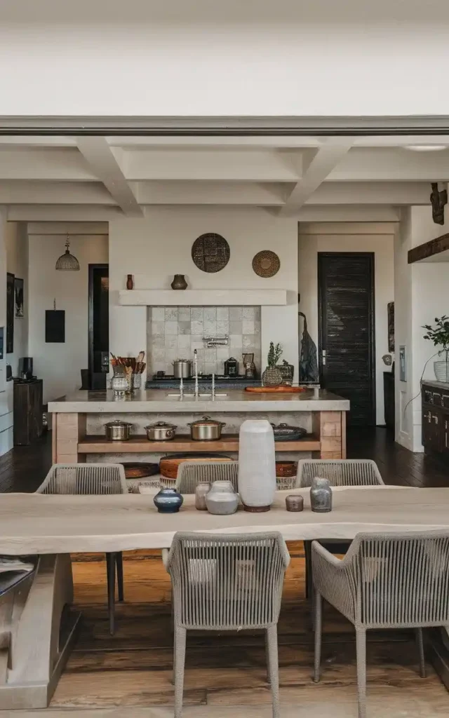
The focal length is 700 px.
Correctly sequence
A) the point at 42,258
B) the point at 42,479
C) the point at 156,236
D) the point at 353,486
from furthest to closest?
1. the point at 42,258
2. the point at 156,236
3. the point at 42,479
4. the point at 353,486

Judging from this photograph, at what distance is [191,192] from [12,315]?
3414 mm

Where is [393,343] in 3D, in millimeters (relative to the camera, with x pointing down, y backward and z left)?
(-237, -10492, -2539)

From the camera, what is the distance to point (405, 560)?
256 centimetres

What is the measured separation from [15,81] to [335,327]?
850 centimetres

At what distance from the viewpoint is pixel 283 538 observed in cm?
263

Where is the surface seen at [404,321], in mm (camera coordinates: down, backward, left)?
(-471, -8789, -2259)

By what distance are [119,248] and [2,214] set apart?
1475mm

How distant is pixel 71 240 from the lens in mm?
11023

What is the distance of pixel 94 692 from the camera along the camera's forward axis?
9.43 feet

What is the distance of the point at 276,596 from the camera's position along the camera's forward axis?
103 inches

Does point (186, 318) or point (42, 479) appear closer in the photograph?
point (42, 479)

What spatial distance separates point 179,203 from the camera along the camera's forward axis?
795cm

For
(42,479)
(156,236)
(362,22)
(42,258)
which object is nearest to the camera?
(362,22)

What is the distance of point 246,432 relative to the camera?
3047 millimetres

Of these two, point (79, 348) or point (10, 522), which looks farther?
point (79, 348)

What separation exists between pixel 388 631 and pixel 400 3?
285cm

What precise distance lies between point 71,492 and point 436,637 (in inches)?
76.3

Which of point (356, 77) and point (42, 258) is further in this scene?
point (42, 258)

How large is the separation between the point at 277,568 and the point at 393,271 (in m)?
8.29

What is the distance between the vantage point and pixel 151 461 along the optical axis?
556 cm

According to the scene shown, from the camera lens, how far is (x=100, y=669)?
309cm

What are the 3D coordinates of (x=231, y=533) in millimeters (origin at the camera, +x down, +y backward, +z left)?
(681, -2734, -26)
